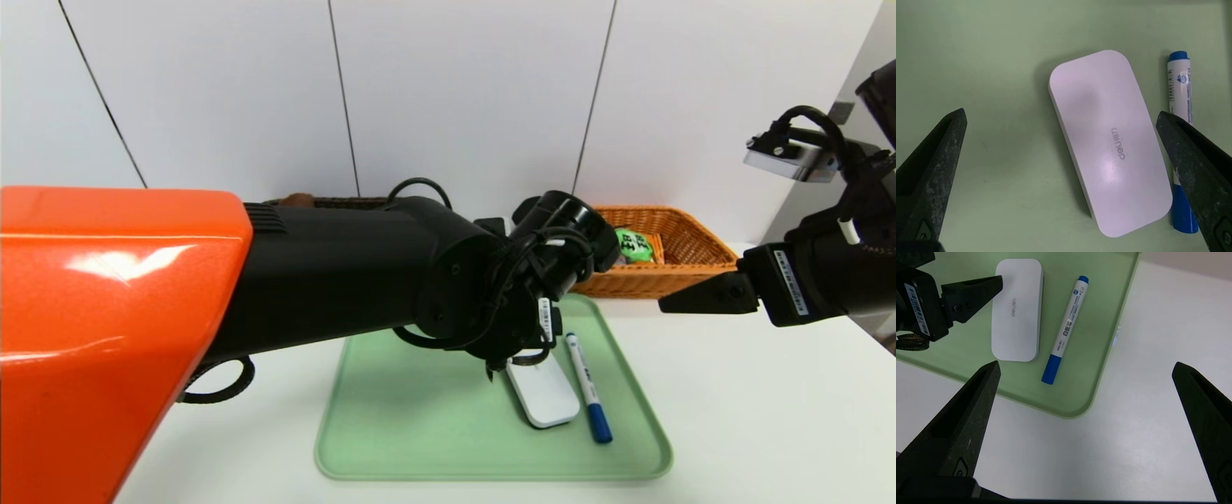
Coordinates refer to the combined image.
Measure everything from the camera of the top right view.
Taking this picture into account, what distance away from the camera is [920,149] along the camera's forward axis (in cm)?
8.8

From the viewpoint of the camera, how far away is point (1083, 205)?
20.8 cm

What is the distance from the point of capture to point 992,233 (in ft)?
0.630

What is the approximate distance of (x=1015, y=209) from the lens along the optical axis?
0.196 metres

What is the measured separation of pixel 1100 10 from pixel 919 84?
6.08 inches

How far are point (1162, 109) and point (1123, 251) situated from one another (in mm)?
122

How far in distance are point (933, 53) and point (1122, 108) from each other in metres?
0.144

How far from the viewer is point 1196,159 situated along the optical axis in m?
0.095

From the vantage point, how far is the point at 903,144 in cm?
17.8

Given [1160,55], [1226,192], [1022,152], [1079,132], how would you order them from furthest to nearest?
[1160,55] > [1022,152] > [1079,132] > [1226,192]

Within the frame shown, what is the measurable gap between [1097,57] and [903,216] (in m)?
0.157

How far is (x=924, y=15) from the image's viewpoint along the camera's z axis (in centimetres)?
18.2

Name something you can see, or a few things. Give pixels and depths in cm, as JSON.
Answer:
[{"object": "white eraser block", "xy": [1109, 139], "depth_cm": 17.9}, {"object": "blue-capped marker", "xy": [1178, 100], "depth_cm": 21.1}]

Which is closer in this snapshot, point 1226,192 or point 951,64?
point 1226,192

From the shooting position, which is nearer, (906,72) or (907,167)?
(907,167)

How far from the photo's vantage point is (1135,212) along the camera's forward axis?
0.189 meters

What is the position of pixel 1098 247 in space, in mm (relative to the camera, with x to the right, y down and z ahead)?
(28, 98, 210)

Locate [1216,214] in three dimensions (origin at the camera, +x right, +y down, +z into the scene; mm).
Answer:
(48, 28, 85)
